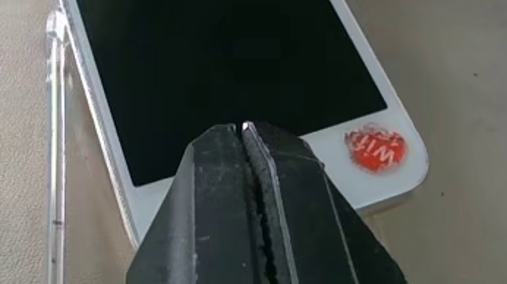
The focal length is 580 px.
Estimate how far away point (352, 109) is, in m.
0.115
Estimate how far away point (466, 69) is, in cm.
13.8
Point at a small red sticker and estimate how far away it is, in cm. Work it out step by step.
Pixel: (377, 148)
Opposite edges: (351, 158), (404, 139)
Size in the image = √((404 - 351)² + (158 - 139)²) = 56 px
Physical size ≈ 1.1 cm
Distance from the camera = focal length · physical size / size in the image = 580 · 1.1 / 56 = 11.4 cm
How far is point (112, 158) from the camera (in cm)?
11.0
